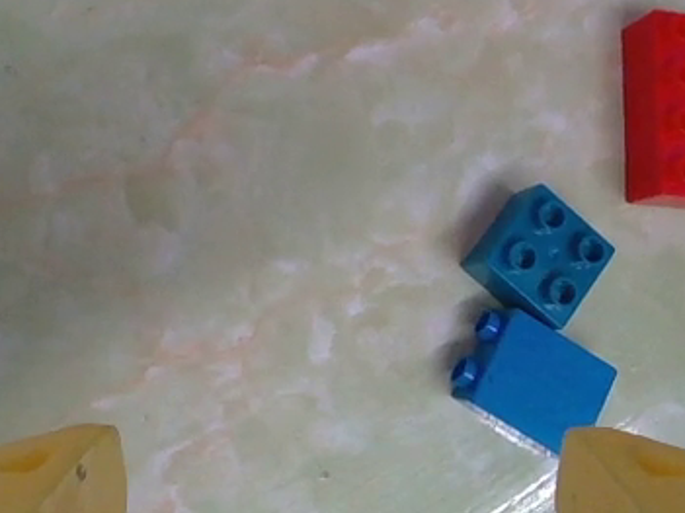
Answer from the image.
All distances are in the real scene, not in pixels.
[request] How far would I have to move to get from point x=406, y=270 to point x=360, y=36 in a straight line? Roughly is fine.
[reply] About 8 cm, straight-line.
[request] What is the depth value of the red brick at x=684, y=110? Roughly is fine.
[reply] Estimated at 25 cm.
[request] Work out how far point x=621, y=264 is from the camera's viewpoint. Roughly is fine.
[reply] Looks like 26 cm.
[request] how far is it point x=10, y=158 to the red brick at x=684, y=110
Roughly is fine.
[reply] I'd say 21 cm.
[request] Estimate the distance between the camera and point x=406, y=270. Roughly is fine.
[reply] 24 cm.
[request] Is point x=373, y=340 more distant from the camera than 60 cm?
[reply] No
[request] If you stretched a string from point x=373, y=340 straight to point x=373, y=71, how long would it be? Roughly is fine.
[reply] roughly 9 cm
